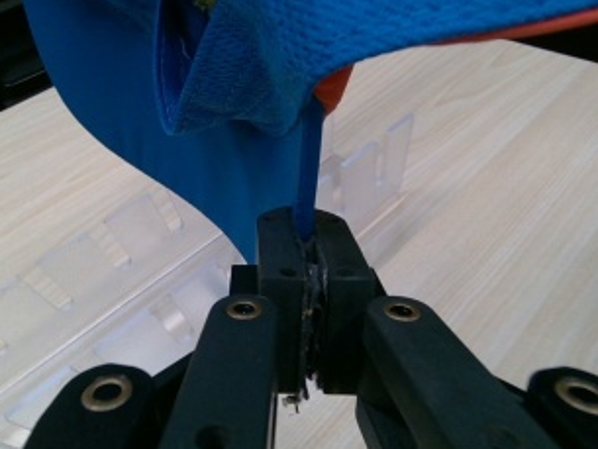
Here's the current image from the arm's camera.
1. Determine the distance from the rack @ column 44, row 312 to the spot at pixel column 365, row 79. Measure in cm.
34.1 cm
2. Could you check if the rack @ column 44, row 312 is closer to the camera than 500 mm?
yes
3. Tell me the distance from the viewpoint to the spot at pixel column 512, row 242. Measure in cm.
28.1 cm
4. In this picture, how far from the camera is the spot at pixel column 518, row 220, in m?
0.292 m
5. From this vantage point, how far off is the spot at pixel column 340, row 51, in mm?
67 mm
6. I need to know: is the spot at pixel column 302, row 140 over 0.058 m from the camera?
yes
